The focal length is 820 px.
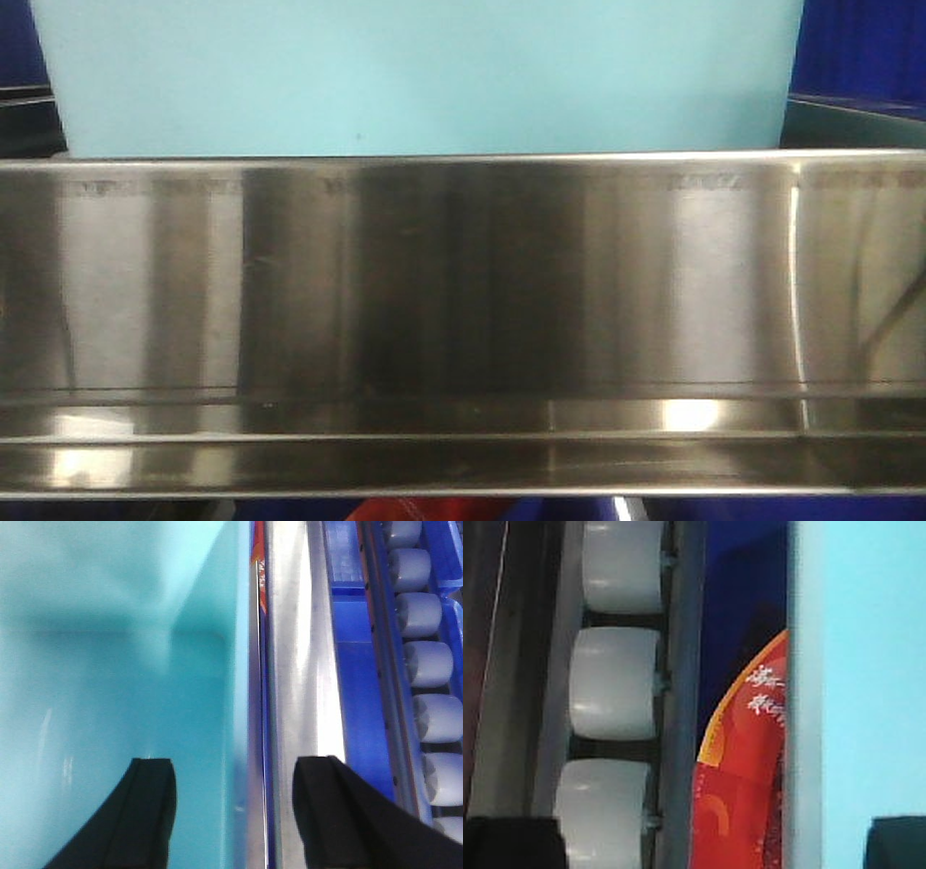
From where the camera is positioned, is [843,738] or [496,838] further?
[843,738]

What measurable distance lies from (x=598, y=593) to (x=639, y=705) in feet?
0.121

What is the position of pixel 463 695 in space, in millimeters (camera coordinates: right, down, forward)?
(-79, 0, 280)

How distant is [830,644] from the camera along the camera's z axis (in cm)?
23.7

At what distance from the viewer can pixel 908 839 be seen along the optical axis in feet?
0.337

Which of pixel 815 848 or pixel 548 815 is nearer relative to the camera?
pixel 815 848

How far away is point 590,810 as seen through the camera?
220 mm

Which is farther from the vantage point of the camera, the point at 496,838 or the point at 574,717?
the point at 574,717

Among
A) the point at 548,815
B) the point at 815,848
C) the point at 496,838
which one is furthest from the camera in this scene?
the point at 548,815

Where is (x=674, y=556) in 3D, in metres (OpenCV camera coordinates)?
(-0.006, -0.042, 0.246)

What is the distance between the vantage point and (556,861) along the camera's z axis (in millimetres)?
109

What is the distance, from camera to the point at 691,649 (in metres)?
0.245

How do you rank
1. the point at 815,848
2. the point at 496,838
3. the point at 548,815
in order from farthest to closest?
1. the point at 548,815
2. the point at 815,848
3. the point at 496,838

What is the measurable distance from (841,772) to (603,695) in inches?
2.84

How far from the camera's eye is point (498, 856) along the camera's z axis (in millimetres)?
103

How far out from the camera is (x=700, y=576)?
24.8 centimetres

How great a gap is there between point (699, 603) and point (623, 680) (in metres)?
0.036

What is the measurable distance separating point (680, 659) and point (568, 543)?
0.161 feet

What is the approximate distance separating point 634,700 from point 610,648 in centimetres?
1.7

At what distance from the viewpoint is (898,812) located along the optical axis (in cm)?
23.1

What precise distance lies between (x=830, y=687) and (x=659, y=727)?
0.051 meters

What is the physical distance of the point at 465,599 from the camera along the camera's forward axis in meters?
0.284

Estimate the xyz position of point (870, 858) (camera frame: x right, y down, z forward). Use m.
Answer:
(0.022, 0.021, 0.106)
